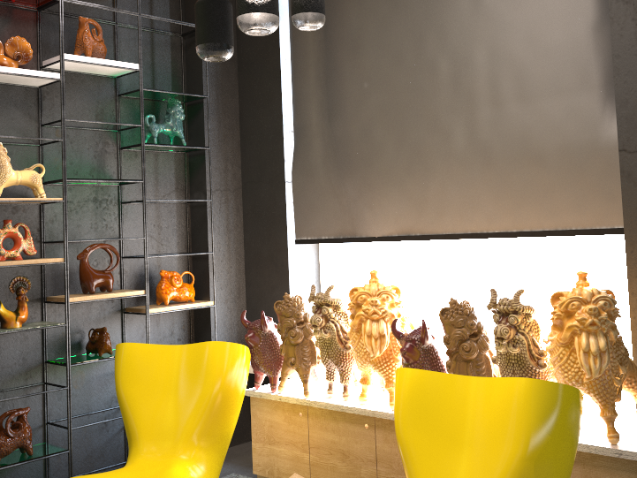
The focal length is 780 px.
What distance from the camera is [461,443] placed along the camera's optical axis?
8.53ft

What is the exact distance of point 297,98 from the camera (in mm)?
4957

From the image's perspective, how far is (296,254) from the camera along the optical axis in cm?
511

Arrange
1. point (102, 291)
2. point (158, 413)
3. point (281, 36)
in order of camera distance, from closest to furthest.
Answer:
1. point (158, 413)
2. point (102, 291)
3. point (281, 36)

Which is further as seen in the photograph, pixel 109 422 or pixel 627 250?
pixel 109 422

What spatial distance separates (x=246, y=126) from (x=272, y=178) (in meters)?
0.45

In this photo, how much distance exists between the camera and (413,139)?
14.1 feet

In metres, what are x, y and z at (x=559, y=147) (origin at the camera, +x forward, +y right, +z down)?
(3.67, 1.16, -0.43)

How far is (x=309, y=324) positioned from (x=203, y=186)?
4.88ft

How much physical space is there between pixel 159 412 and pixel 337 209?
5.38 ft

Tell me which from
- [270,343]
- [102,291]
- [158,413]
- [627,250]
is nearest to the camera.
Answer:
[627,250]

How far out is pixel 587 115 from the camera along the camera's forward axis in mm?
3567

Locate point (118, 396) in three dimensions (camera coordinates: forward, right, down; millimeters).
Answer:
(3773, -927, 727)

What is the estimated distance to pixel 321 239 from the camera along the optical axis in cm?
484

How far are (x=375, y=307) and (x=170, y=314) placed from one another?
1964mm

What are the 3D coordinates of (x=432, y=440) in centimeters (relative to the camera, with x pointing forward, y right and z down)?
(264, 38, 67)

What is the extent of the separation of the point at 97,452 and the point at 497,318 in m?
2.73

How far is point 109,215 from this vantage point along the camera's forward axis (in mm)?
4860

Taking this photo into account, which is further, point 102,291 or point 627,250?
point 102,291

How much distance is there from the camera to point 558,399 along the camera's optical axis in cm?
242

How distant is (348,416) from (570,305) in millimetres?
1401

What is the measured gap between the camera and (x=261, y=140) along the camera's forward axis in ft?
17.1

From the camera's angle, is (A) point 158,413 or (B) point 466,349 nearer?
(B) point 466,349
